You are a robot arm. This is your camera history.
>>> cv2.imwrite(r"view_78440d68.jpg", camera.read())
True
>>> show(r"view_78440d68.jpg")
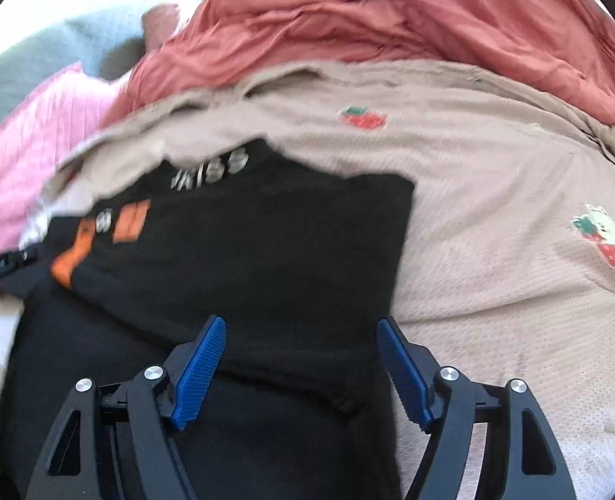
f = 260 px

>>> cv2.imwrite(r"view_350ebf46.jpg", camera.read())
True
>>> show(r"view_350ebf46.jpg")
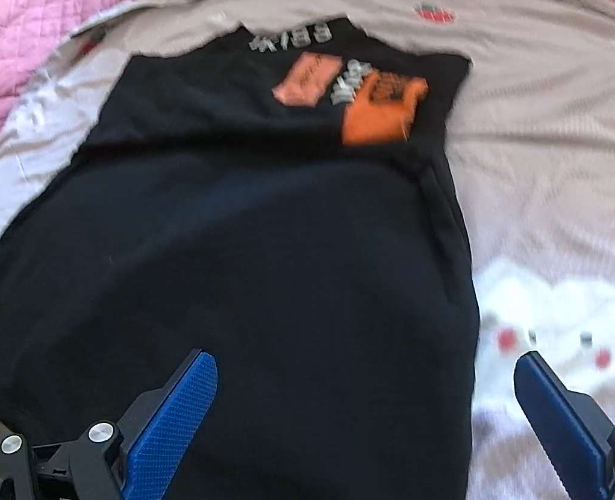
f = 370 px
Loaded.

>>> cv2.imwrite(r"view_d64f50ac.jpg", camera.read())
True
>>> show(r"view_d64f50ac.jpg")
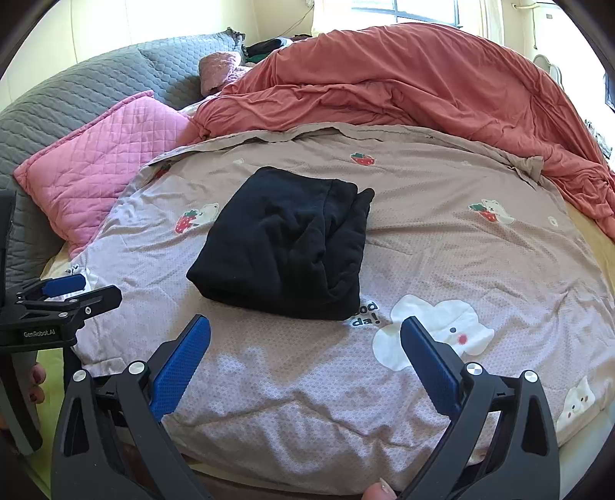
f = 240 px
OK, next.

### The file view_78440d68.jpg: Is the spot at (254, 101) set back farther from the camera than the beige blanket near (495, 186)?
Yes.

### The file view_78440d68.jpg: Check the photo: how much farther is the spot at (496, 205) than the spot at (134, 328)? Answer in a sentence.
The range offset of the spot at (496, 205) beyond the spot at (134, 328) is 26 millimeters.

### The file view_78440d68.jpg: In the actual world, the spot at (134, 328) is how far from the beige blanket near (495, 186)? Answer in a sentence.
The distance separating the spot at (134, 328) and the beige blanket near (495, 186) is roughly 312 millimeters.

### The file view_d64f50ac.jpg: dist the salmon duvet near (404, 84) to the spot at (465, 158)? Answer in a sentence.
The segment joining the salmon duvet near (404, 84) and the spot at (465, 158) has a length of 271 millimeters.

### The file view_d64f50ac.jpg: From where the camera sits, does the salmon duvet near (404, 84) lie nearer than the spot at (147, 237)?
No.

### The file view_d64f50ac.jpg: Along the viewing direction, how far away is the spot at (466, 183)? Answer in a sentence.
The depth of the spot at (466, 183) is 409 millimeters.

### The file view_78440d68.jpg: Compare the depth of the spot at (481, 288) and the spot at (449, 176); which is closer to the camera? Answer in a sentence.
In the comparison between the spot at (481, 288) and the spot at (449, 176), the closer to the camera is the spot at (481, 288).

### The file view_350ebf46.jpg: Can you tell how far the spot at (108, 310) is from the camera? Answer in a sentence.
Measured from the camera, the spot at (108, 310) is 212 millimeters away.

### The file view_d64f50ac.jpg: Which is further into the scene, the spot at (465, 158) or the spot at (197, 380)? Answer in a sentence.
Between the spot at (465, 158) and the spot at (197, 380), the greater distance from the camera belongs to the spot at (465, 158).

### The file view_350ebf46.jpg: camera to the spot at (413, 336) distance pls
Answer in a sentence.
The spot at (413, 336) has a depth from the camera of 174 millimeters.

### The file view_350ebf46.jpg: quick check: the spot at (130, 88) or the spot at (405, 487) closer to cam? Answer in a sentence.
Measured from the camera, the closer of the spot at (130, 88) and the spot at (405, 487) is the spot at (405, 487).

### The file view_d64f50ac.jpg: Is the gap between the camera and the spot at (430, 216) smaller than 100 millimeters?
No.

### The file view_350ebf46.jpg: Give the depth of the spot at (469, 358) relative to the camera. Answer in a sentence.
In camera coordinates, the spot at (469, 358) has a depth of 160 millimeters.

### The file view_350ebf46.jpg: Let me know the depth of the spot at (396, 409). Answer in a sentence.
The estimated depth of the spot at (396, 409) from the camera is 158 millimeters.

